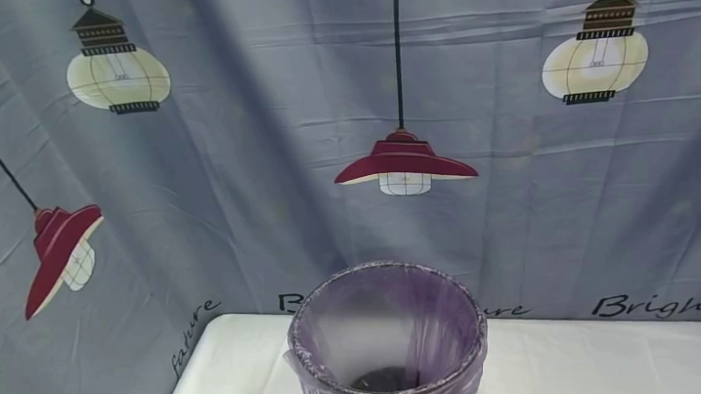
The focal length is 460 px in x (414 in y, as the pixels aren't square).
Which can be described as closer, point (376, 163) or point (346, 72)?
point (346, 72)

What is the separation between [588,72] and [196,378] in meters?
0.808

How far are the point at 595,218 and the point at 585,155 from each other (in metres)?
0.119

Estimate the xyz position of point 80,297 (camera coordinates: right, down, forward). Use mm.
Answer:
(-327, 137, 577)

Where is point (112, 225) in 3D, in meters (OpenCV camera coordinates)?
(-0.330, 0.046, 0.669)

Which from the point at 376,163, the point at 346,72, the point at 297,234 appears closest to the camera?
the point at 346,72

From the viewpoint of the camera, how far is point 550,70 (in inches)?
22.42

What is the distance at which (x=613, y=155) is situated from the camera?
624 millimetres

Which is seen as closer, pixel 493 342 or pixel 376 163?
pixel 376 163

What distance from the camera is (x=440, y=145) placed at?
638 millimetres

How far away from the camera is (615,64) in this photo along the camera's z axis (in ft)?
1.841

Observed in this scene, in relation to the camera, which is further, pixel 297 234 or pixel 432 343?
pixel 297 234

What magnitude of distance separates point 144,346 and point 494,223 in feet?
1.907

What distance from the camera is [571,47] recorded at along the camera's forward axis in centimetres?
55.4

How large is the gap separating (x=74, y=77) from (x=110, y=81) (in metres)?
0.040

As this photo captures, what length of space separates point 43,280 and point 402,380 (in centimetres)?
50.7

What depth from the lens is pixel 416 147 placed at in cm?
64.7

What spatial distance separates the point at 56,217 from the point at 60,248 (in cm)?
4.0

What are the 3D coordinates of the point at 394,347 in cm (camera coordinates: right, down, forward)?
(7.0, 26.4, 71.0)

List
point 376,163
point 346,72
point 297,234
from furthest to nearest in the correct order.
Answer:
point 297,234
point 376,163
point 346,72

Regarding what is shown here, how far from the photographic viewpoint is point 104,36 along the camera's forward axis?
1.987ft

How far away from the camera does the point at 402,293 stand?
0.674 metres

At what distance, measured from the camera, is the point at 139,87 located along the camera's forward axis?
0.640 m
